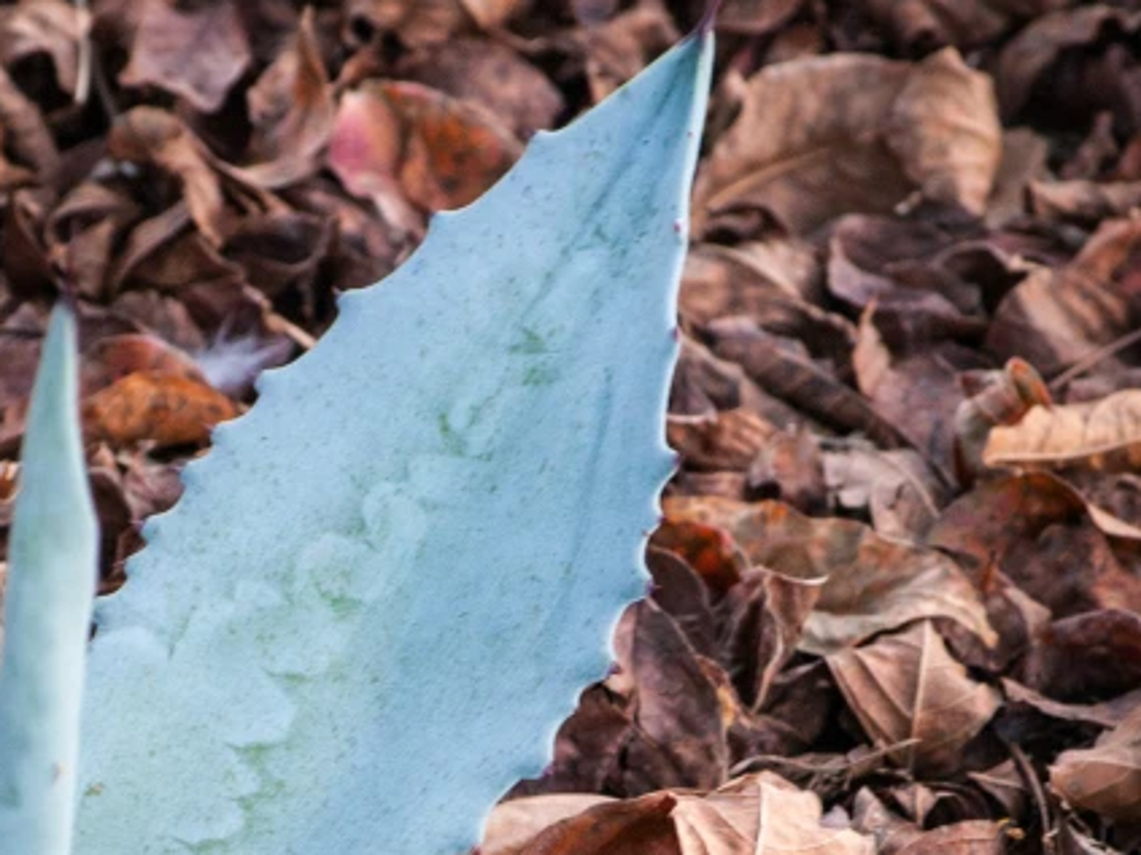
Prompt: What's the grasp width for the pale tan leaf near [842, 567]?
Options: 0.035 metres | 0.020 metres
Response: 0.035 metres

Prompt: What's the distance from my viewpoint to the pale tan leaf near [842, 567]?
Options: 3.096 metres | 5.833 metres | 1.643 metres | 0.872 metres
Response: 0.872 metres

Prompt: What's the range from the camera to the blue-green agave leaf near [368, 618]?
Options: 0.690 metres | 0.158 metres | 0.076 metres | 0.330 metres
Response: 0.690 metres

